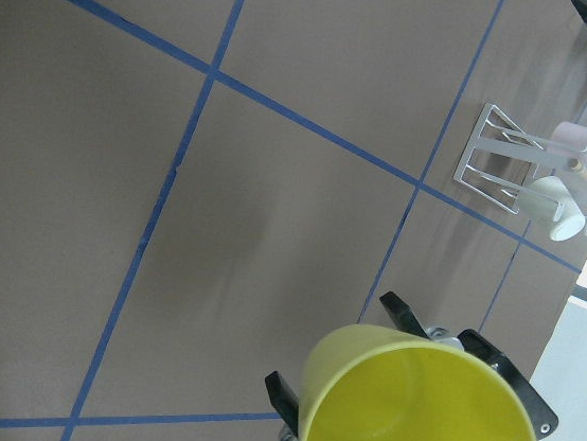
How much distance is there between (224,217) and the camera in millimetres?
556

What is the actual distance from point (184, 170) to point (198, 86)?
85mm

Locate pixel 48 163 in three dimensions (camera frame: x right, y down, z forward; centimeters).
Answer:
(-21.4, -4.9, 42.5)

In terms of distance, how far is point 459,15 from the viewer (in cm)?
69.0

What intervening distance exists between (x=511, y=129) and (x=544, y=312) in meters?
0.580

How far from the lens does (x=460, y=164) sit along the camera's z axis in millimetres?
803

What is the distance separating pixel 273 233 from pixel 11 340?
0.989ft

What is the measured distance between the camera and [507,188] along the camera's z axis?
0.923 m

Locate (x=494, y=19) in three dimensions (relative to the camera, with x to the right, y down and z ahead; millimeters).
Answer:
(299, -300, 740)

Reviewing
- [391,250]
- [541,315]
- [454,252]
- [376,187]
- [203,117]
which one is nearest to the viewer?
[203,117]

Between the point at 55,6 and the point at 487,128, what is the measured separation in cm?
66.5

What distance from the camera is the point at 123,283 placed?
506mm

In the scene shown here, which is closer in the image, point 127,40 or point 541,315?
point 127,40

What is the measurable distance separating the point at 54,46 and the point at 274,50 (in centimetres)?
22.1

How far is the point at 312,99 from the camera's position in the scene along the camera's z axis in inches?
22.83

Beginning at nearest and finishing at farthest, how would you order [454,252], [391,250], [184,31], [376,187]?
[184,31], [376,187], [391,250], [454,252]

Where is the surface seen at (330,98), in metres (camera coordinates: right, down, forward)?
(0.044, -0.148, 0.596)

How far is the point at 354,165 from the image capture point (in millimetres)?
659

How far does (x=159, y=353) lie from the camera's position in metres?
0.561

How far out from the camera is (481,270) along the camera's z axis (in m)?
0.965

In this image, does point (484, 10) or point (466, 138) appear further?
point (466, 138)

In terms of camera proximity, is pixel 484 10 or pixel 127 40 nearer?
pixel 127 40

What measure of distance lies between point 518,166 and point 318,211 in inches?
19.09
